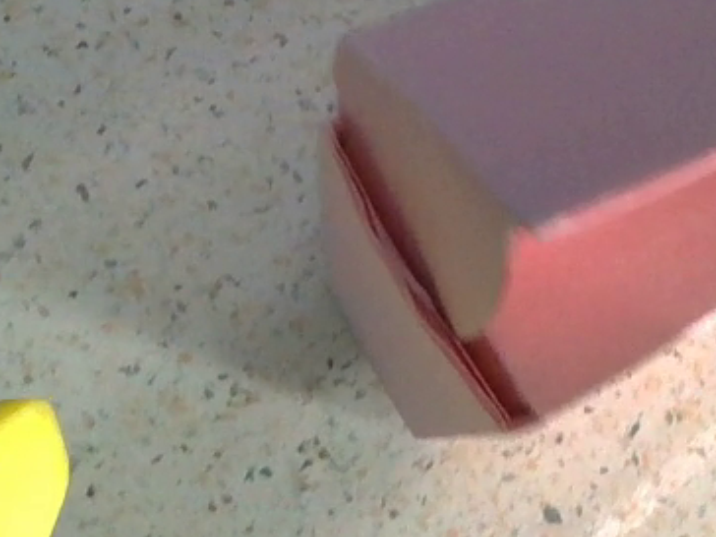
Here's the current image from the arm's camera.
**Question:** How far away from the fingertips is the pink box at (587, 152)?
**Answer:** 45 millimetres.

